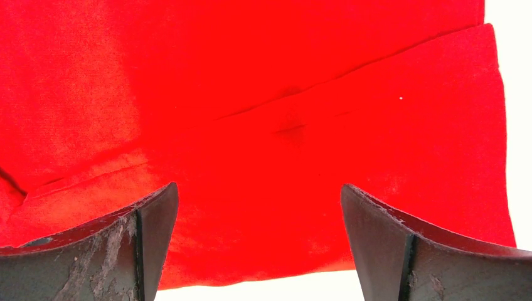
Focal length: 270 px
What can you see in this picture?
A large piece of bright red cloth with a few creases lies on a white surface, with my dark gripper fingers at the bottom corners.
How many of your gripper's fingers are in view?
Two of my gripper's fingers are in view.
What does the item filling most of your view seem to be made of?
Soft fabric
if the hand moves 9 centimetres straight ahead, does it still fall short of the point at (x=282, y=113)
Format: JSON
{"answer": false}
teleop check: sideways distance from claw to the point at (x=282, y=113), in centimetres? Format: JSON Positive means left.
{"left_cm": -1.5}
